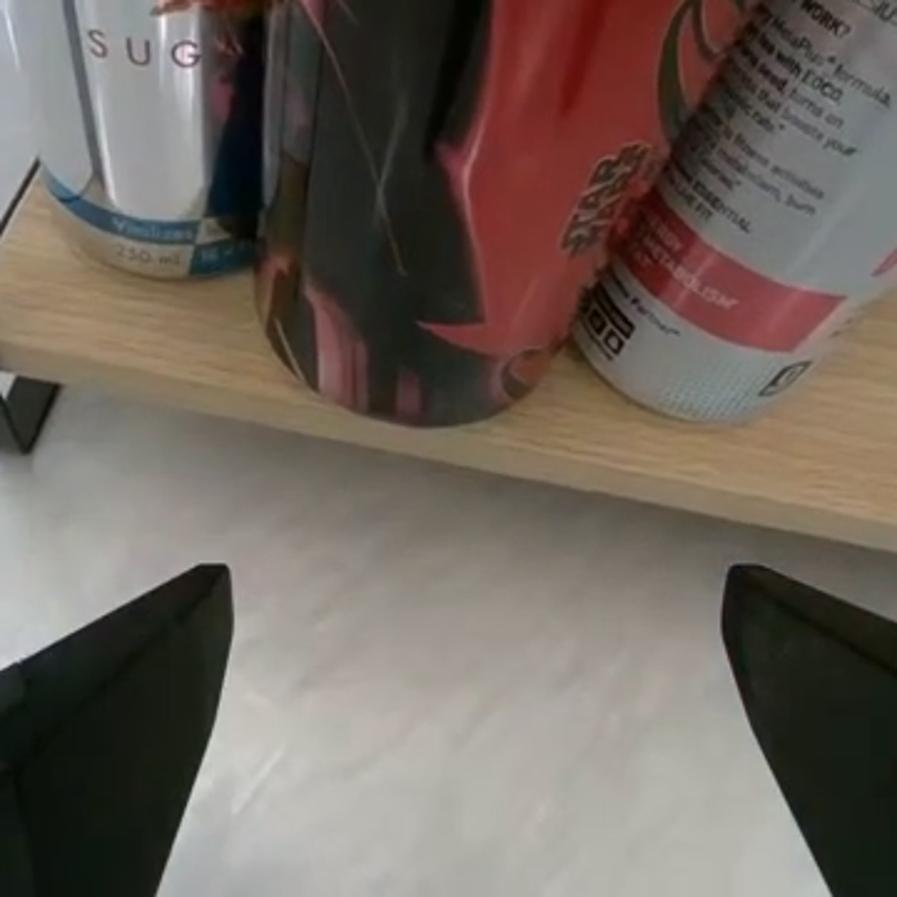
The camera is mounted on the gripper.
Query: With pixel x increasing to the right, is the image centre's x minus the can at pixel column 138, row 66's x-coordinate positive or negative?
Result: Positive.
Query: Measuring how far the can at pixel column 138, row 66 is from the white canned beverage at pixel column 885, row 100, with the tape's end hooked on the can at pixel column 138, row 66, which way does the tape run across the photo: right or left?
Result: Right.
Query: For someone standing behind the camera and looking the same way, is the white canned beverage at pixel column 885, row 100 to their right or left?
Result: Right.
